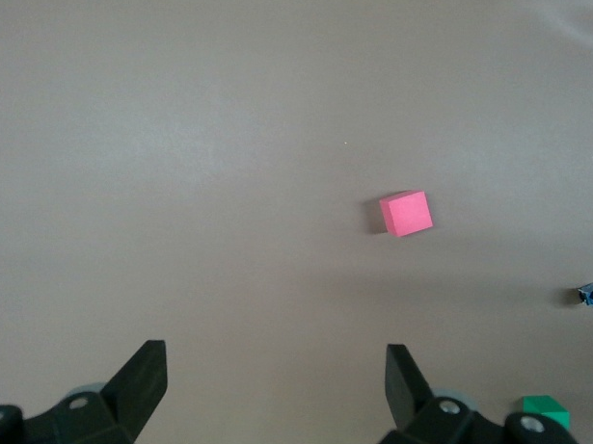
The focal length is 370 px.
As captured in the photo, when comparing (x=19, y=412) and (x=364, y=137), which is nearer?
(x=19, y=412)

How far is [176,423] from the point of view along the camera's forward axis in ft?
2.26

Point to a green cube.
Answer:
[545, 410]

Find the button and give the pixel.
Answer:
(592, 295)

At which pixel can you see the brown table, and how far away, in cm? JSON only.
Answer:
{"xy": [201, 162], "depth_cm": 63.6}

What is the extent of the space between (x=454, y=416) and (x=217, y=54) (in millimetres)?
637

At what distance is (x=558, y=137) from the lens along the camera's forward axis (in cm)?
63.6

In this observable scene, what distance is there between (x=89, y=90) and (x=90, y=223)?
0.738 feet

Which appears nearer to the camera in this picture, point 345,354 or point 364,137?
point 364,137

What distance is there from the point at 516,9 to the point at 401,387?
28.17 inches

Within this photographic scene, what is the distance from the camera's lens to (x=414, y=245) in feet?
2.15

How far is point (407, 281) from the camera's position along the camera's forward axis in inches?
26.04

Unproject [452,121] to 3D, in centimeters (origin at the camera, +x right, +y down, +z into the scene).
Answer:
(26.6, -17.1, 63.2)

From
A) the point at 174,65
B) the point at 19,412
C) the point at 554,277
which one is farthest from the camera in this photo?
the point at 554,277

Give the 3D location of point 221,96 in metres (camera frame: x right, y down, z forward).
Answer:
(-0.125, -0.209, 0.624)

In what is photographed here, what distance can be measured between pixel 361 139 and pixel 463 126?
17.7 cm

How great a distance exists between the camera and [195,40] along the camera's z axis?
0.61m

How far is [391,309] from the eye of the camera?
0.67 meters

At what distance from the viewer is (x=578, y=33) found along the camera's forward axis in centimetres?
61.6

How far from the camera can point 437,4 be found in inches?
24.04

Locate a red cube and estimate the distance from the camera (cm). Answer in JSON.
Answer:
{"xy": [407, 213], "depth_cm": 58.7}
